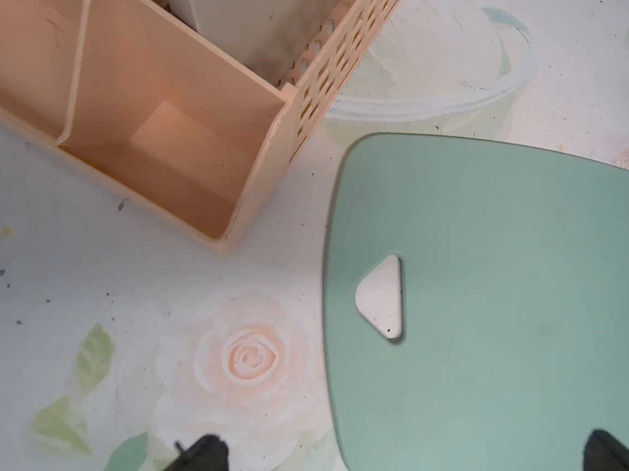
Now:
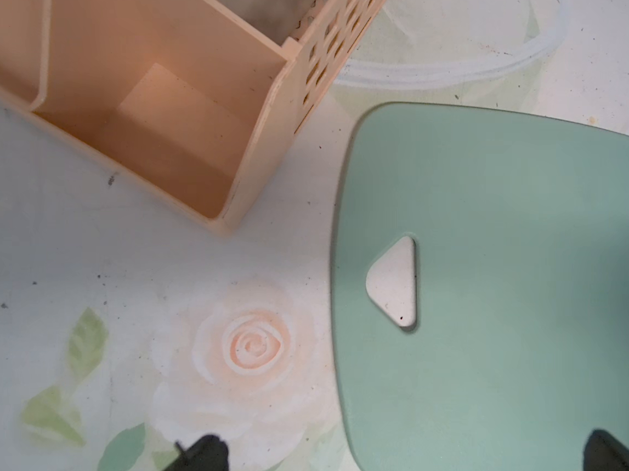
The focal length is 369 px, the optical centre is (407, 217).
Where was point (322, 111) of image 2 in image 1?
[314, 141]
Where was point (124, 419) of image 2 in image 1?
[128, 428]
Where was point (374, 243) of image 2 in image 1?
[363, 261]
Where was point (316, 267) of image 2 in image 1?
[309, 283]
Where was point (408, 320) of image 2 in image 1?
[395, 332]
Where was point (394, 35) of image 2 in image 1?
[379, 73]
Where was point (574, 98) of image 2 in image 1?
[545, 127]
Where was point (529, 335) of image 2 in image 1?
[508, 346]
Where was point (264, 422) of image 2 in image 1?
[260, 430]
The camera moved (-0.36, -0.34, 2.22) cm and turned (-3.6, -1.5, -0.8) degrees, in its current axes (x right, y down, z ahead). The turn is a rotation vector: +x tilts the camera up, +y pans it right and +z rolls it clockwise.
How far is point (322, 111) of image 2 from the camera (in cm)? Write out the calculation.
Match in image 1: (314, 141)
Lens distortion: small
With the camera's turn undone = (314, 141) rotated by (3.6, 1.5, 0.8) degrees = (324, 116)
Shift in y = 116 − 111 = 5 px, too small to triangulate
Depth ≈ 23.9 cm
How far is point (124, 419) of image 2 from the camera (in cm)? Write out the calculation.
Match in image 1: (128, 428)
Lens distortion: small, but non-square pixels can throw off triangulation
Depth ≈ 18.5 cm
